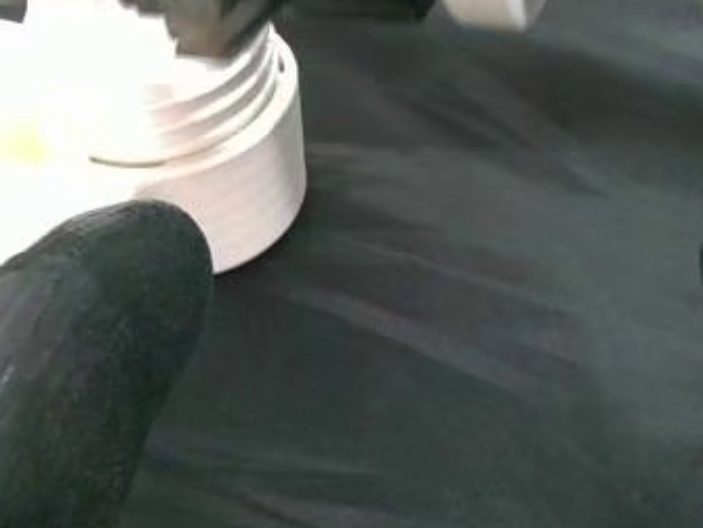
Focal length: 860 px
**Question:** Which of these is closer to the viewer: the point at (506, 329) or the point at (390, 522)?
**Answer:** It looks like the point at (390, 522) is nearer.

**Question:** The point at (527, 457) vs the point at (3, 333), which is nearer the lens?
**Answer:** the point at (3, 333)

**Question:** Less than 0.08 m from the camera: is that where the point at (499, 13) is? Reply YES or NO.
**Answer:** NO

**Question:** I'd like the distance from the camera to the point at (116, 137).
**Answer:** Maybe 0.149 m.

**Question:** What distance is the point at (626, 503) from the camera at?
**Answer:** Approximately 0.143 m.

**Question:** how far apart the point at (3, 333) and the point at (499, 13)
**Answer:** I'd say 0.064 m.

